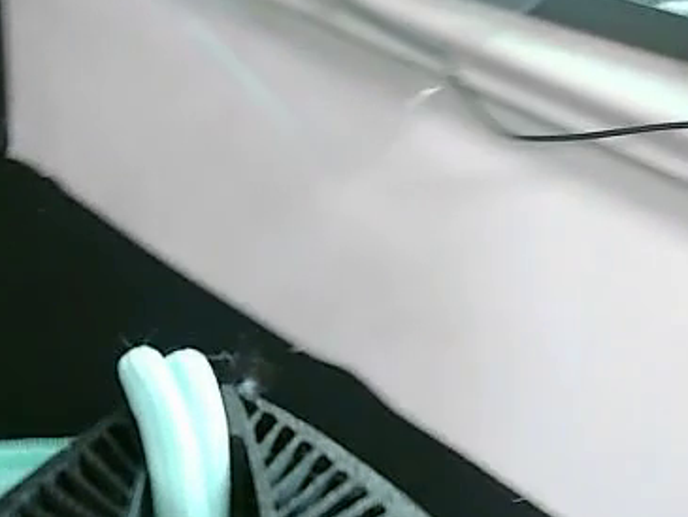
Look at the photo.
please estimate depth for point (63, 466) Around 105 mm.
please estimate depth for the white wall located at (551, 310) Around 462 mm.
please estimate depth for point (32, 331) Around 563 mm.
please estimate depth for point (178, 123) Around 542 mm.
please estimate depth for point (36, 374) Around 538 mm.
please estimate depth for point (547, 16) Around 411 mm.
